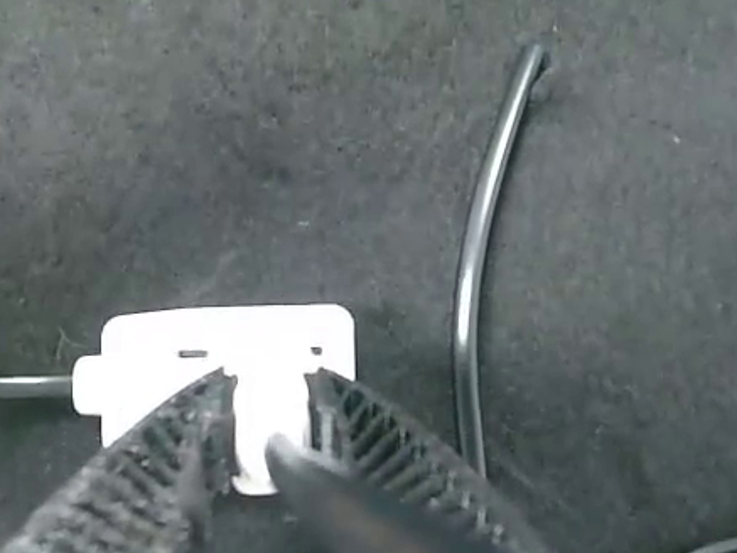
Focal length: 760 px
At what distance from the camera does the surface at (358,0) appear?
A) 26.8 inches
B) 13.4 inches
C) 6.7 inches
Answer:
C) 6.7 inches
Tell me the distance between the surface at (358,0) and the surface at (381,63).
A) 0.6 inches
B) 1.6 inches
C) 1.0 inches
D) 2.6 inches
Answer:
A) 0.6 inches
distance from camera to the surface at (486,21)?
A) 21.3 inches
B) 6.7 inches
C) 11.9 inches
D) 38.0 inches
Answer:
B) 6.7 inches
